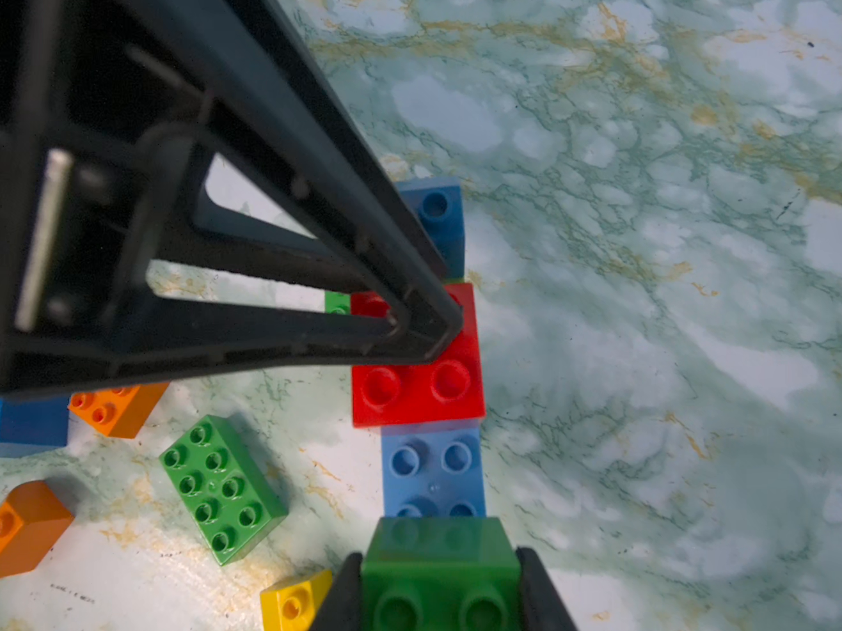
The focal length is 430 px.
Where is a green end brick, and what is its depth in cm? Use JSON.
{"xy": [230, 498], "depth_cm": 20.8}
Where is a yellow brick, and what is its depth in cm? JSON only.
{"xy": [293, 598], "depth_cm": 18.2}
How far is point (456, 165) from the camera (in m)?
0.272
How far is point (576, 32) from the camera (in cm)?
29.3
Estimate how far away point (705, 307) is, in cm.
23.2
